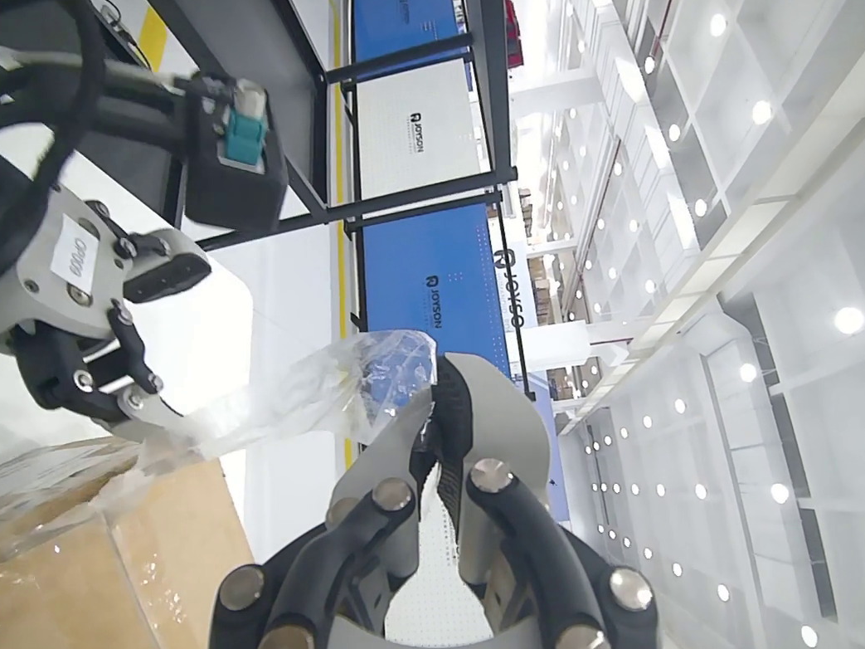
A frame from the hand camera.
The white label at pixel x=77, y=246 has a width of 16 mm.
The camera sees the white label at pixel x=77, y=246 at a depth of 174 mm.
